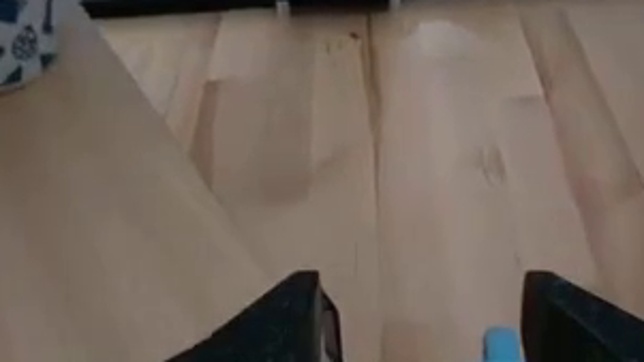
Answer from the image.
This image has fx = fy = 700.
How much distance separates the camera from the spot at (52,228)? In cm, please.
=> 27.6 cm
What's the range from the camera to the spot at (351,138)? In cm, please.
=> 53.0 cm
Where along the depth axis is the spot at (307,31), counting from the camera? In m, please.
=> 0.649 m
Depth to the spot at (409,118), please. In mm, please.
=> 539 mm
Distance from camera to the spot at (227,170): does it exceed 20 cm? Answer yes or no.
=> yes
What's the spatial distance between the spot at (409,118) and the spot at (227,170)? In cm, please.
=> 14.5 cm
